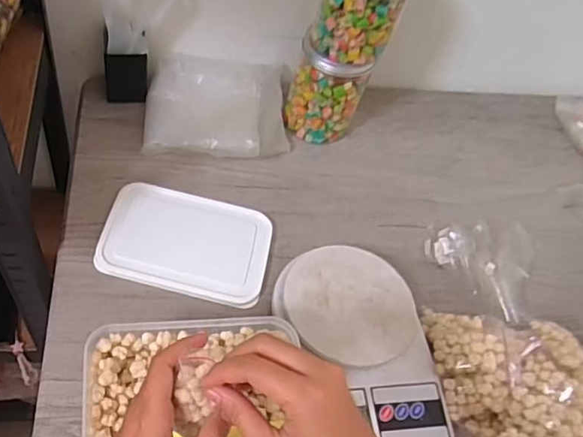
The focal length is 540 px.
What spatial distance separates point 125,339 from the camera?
0.447 meters

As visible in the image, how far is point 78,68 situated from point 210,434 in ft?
1.965

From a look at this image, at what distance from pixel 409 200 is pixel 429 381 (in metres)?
0.243

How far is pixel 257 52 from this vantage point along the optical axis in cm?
73.2

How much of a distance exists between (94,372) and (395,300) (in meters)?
0.316

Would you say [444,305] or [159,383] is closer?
[159,383]

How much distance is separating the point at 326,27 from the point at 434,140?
0.837 ft

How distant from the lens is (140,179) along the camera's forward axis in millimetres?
657

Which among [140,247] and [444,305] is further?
[444,305]

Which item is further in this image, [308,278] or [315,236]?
[315,236]

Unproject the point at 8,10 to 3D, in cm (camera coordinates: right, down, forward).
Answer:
(-29.1, -21.7, 52.7)

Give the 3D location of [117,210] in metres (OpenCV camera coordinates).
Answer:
(-0.199, -0.010, 0.598)

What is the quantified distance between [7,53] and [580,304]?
716 millimetres

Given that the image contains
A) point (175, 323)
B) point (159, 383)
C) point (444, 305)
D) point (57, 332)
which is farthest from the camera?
point (444, 305)

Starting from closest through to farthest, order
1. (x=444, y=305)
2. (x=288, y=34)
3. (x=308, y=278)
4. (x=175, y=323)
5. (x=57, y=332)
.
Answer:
(x=175, y=323) → (x=57, y=332) → (x=308, y=278) → (x=444, y=305) → (x=288, y=34)

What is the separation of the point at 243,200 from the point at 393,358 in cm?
25.3

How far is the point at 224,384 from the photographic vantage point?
1.013 ft

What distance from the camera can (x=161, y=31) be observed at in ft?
2.293

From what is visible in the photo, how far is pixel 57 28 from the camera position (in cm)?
68.9

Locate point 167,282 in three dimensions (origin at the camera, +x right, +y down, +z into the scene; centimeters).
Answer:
(-13.5, 7.0, 57.5)

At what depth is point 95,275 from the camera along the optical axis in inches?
22.16

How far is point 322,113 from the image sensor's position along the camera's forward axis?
2.333 feet

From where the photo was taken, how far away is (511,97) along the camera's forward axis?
901mm
